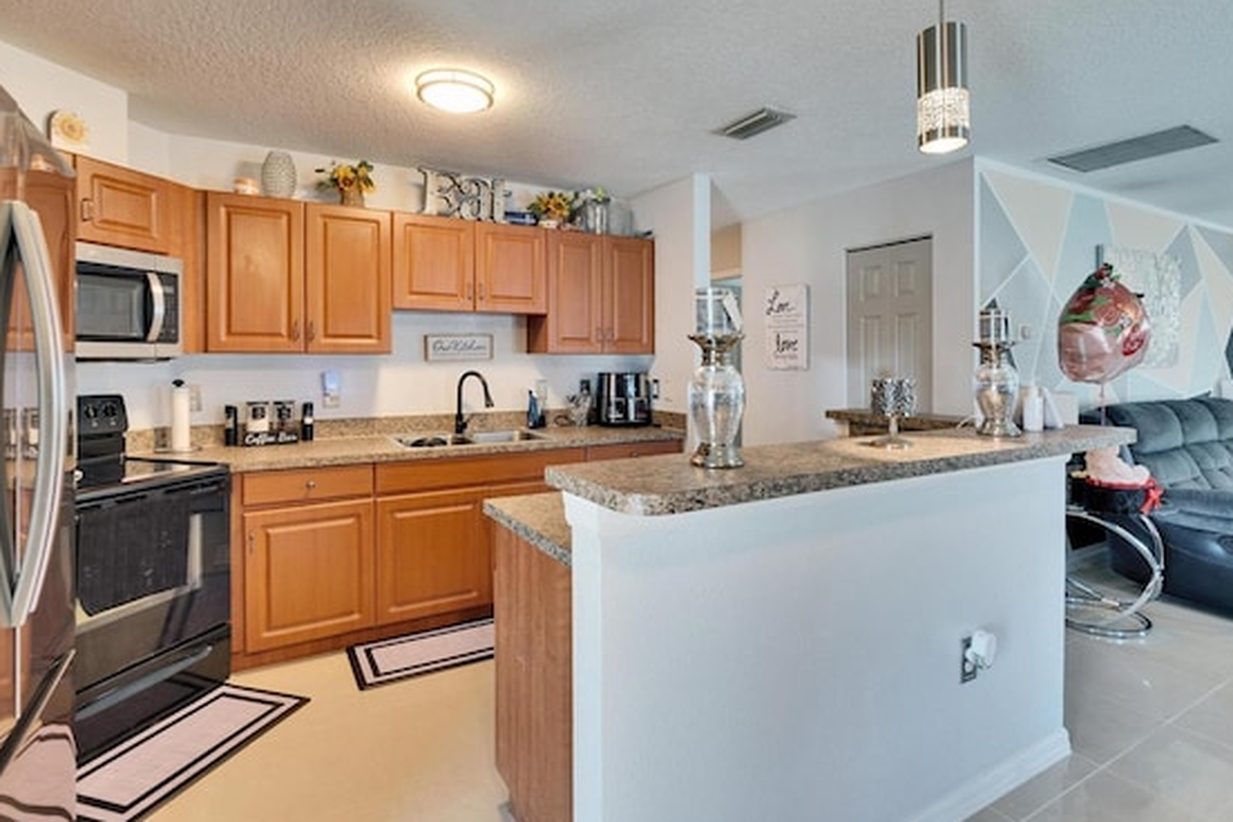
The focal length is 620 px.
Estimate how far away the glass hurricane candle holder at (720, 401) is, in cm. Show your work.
Edges: (716, 334), (716, 469)
Physical size ~ 30.4 cm
Size in the image = 469 - 334 = 135 px
Distance from the camera = focal length * physical size / size in the image = 620 * 30.4 / 135 = 139.6 cm
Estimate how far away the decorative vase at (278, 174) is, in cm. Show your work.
Edges: (278, 150), (278, 198)
Physical size ~ 23.5 cm
Size in the image = 198 - 150 = 48 px
Distance from the camera = focal length * physical size / size in the image = 620 * 23.5 / 48 = 303.5 cm
